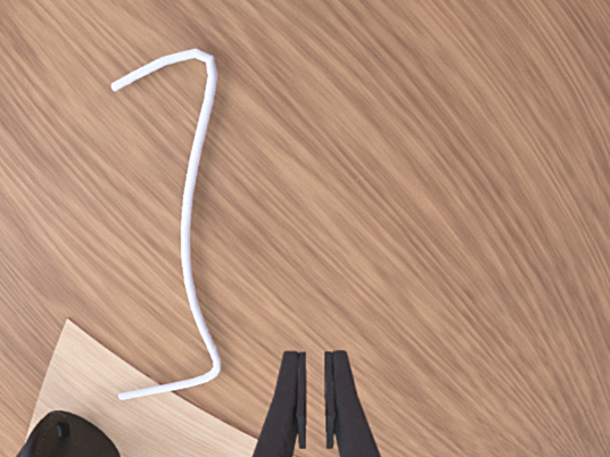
Between the surface at column 132, row 372 and the surface at column 36, row 81, the greater distance from the camera belongs to the surface at column 132, row 372.
Along the camera's viewing axis, the surface at column 354, row 255 is 8 in out.
Straight-line distance, the surface at column 36, row 81 to the surface at column 39, row 207: 3 in.
Looking through the camera, the surface at column 18, row 60 is about 7 in away.
The photo places the surface at column 238, row 267 at a depth of 8 in.
The camera sees the surface at column 522, row 49 at a depth of 7 in.
